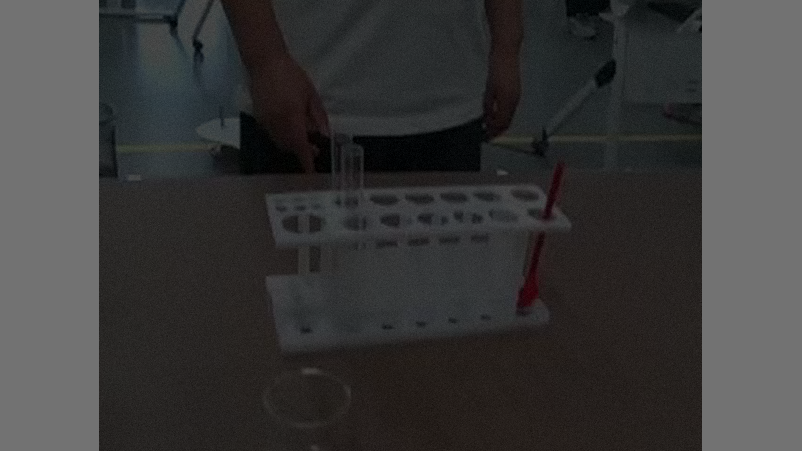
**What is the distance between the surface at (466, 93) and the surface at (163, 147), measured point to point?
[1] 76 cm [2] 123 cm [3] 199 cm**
[3]

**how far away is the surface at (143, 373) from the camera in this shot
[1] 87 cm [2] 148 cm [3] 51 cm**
[3]

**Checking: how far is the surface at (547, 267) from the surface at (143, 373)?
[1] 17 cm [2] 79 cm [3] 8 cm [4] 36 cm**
[4]

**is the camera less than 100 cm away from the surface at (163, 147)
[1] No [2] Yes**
[1]

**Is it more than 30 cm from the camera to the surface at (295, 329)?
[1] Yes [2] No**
[1]

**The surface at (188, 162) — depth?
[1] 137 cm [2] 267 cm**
[2]

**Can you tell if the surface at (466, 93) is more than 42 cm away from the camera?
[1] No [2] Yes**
[2]

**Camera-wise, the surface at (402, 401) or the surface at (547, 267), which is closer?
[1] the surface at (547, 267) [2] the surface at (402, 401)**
[2]

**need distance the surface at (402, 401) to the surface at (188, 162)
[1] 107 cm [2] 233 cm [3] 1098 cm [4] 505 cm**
[2]

